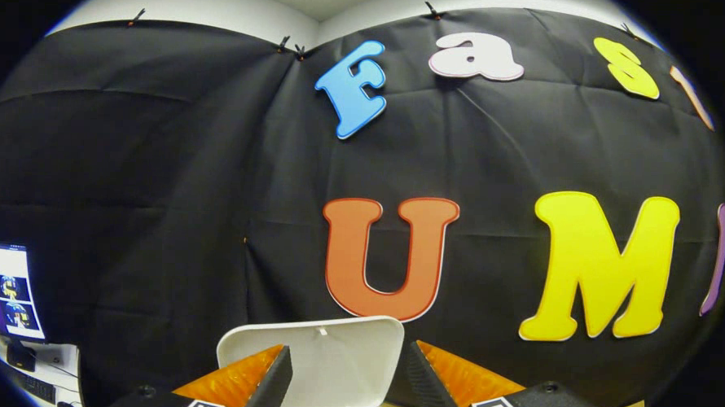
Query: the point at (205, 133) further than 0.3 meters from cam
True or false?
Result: true
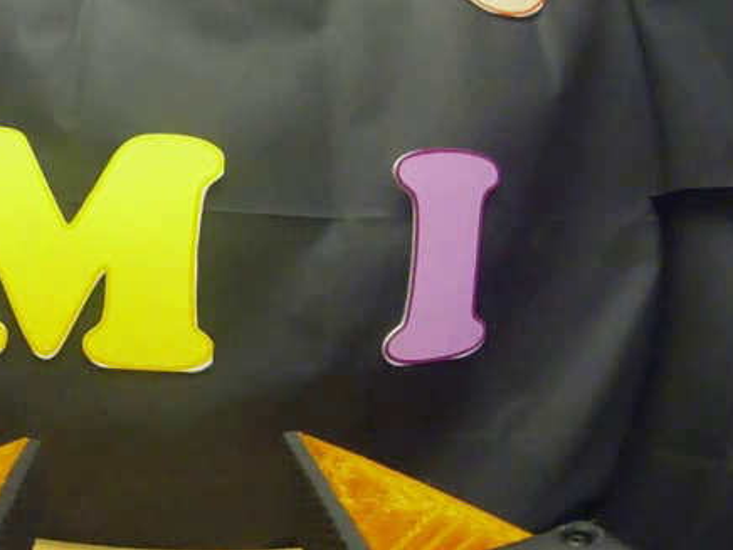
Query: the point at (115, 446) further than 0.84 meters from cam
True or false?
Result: false
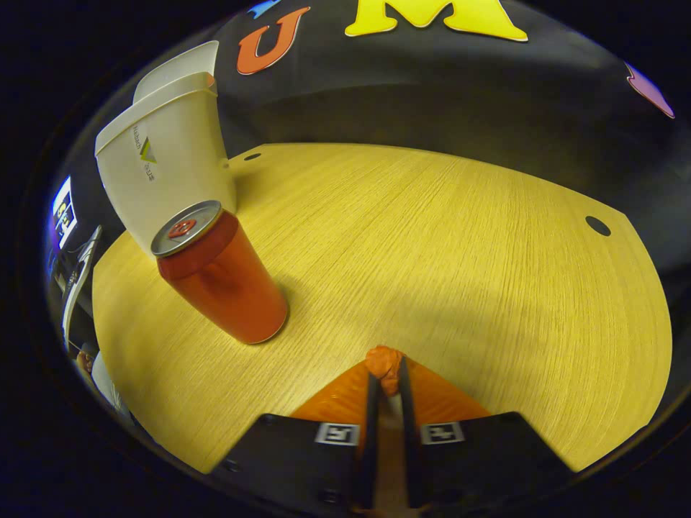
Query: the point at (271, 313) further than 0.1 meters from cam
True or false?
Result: true
